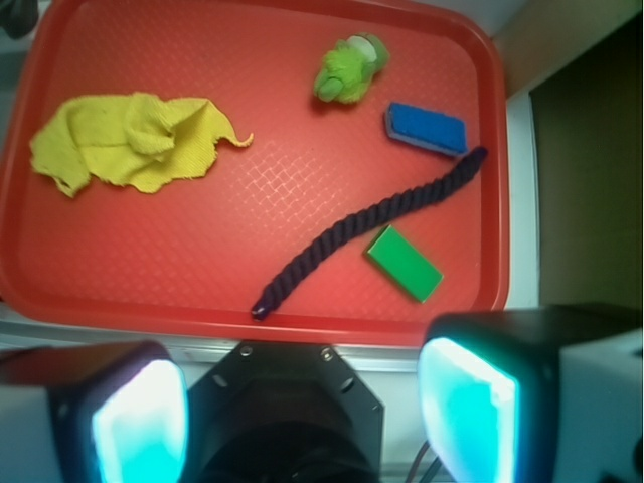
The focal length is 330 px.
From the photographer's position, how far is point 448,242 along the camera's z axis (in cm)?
28.3

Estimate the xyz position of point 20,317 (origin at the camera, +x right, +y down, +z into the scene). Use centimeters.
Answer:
(-21.9, 5.5, 23.6)

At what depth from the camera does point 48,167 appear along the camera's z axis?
236 millimetres

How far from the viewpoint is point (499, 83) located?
29.0 cm

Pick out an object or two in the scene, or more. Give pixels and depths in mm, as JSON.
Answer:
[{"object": "green block", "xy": [404, 265], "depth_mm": 264}]

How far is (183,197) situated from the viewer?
25.6 centimetres

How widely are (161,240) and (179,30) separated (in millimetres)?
178

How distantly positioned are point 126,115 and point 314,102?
0.146m

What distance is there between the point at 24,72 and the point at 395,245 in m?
0.329

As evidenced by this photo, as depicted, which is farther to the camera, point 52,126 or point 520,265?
point 520,265

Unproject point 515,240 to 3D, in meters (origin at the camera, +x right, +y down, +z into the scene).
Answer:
(0.195, -0.005, 0.300)

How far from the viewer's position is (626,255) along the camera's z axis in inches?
8.80

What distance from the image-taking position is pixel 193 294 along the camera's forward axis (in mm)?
251

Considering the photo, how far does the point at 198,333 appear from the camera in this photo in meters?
0.240

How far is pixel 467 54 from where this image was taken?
0.302 metres

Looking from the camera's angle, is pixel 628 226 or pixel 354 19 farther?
pixel 354 19

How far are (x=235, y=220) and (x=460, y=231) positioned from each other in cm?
19.1
